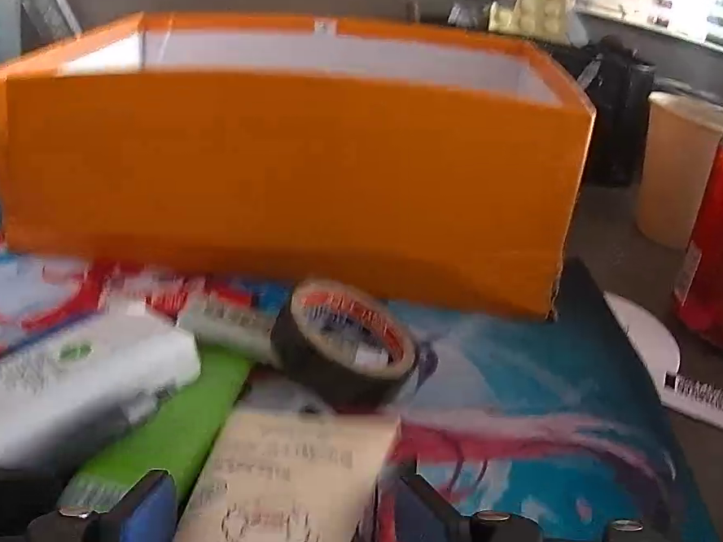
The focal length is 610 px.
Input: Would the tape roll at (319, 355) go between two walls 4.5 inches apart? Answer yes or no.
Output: yes
